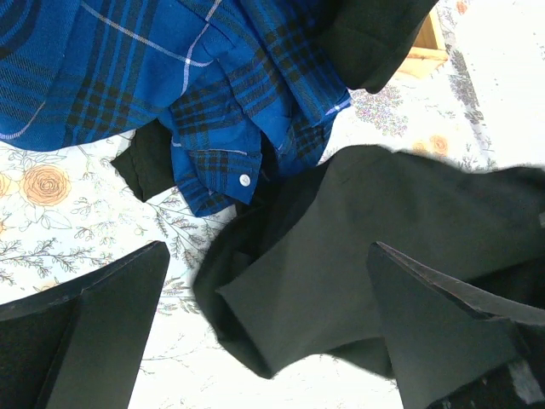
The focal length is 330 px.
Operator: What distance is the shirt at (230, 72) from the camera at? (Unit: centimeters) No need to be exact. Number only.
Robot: 25
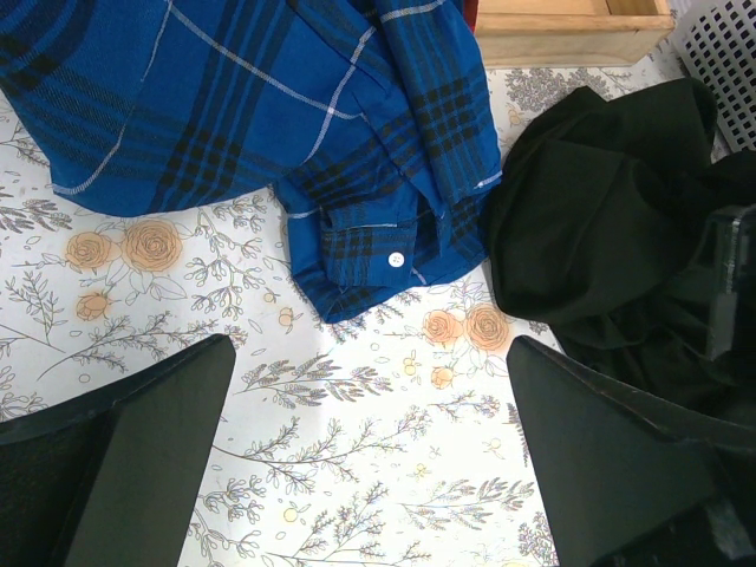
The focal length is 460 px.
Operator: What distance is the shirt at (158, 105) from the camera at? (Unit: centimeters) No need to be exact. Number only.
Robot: 21
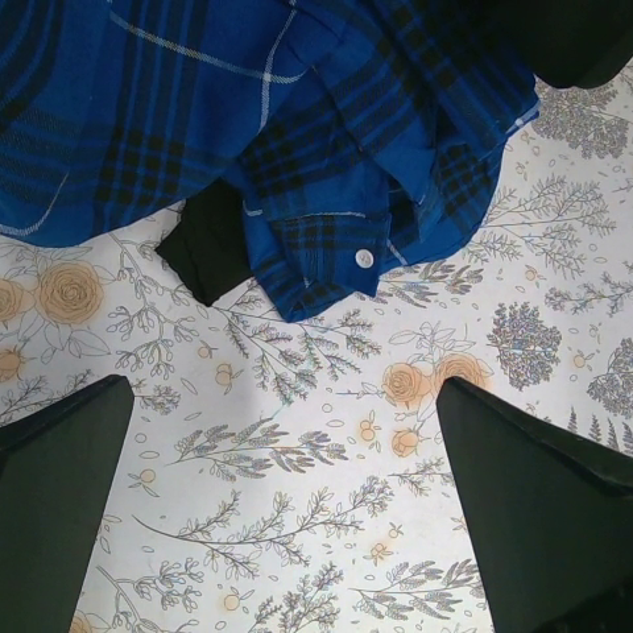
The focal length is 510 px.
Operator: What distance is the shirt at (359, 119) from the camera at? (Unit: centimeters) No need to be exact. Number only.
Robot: 24
